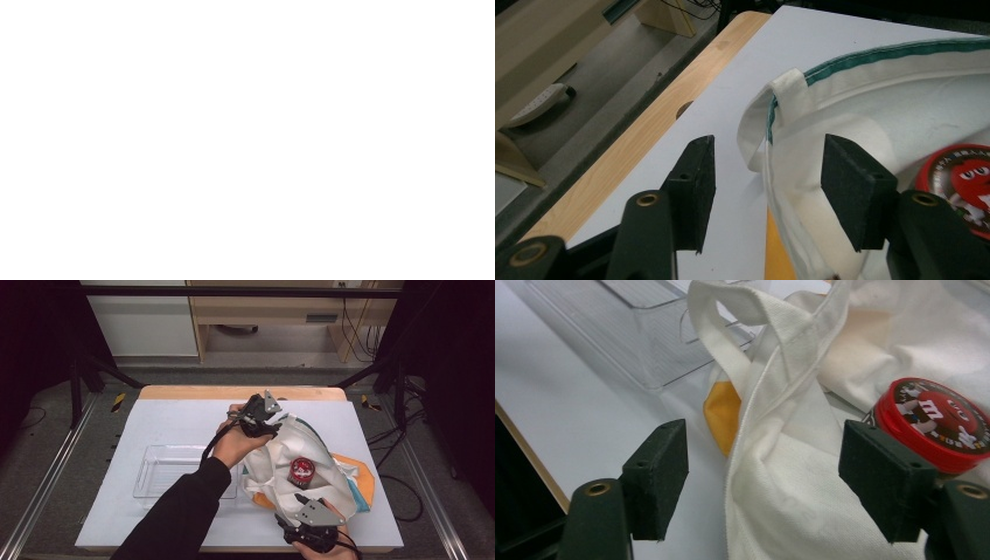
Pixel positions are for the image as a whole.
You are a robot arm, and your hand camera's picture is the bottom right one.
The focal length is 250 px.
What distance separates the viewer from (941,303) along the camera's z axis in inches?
8.11

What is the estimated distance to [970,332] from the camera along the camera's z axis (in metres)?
0.20

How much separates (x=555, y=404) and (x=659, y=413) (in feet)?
0.26

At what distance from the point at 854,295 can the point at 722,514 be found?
0.659 ft

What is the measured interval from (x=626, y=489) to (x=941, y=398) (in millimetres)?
182

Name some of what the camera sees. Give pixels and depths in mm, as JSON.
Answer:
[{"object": "tin", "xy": [933, 420], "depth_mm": 142}]

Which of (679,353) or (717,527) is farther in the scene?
(679,353)

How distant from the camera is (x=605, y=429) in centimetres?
19.1

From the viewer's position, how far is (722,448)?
190mm

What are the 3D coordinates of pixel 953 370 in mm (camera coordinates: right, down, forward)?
(181, -42, 216)

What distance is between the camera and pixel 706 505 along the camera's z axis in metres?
0.17

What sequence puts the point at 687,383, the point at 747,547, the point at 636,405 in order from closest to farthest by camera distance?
the point at 747,547, the point at 636,405, the point at 687,383

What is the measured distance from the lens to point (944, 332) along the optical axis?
20.6cm

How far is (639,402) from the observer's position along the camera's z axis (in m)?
0.21

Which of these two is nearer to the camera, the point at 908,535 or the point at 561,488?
the point at 908,535

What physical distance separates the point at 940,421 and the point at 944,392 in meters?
0.03

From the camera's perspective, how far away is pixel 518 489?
160 mm

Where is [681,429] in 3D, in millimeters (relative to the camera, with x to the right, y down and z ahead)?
(-22, 4, 92)
